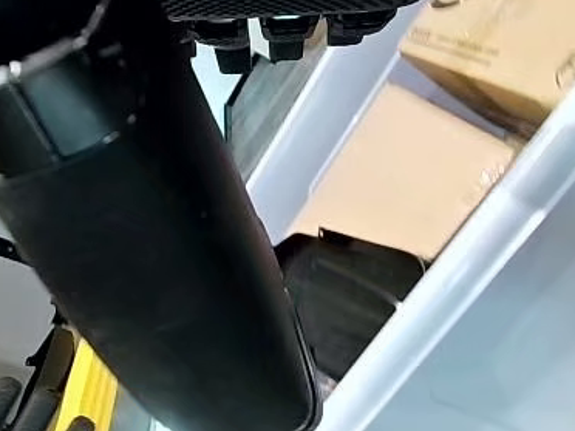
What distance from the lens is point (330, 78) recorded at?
0.52 meters

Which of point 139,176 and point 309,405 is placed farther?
point 309,405

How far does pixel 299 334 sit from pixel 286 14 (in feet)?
0.18

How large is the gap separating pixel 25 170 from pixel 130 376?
0.04m

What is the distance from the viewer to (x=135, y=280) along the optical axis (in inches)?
2.35

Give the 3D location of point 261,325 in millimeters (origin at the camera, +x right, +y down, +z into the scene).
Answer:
(-4, 17, 74)

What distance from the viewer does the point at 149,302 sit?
0.205 ft

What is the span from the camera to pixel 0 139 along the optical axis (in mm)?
48

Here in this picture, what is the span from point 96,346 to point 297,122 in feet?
1.58

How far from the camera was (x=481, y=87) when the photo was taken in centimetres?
36.3

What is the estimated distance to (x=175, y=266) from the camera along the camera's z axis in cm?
6.1

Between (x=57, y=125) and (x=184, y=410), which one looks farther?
(x=184, y=410)

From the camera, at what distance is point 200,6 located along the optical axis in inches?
2.63

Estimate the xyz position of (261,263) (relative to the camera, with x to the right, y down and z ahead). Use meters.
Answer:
(-0.004, 0.007, 0.072)

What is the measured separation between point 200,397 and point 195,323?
0.053ft

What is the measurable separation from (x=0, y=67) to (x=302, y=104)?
0.49 m

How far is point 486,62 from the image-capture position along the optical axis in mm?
346

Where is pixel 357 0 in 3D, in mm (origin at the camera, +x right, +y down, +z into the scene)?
(10, -32, 69)

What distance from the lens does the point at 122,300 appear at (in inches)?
2.41

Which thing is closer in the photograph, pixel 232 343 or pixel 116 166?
pixel 116 166
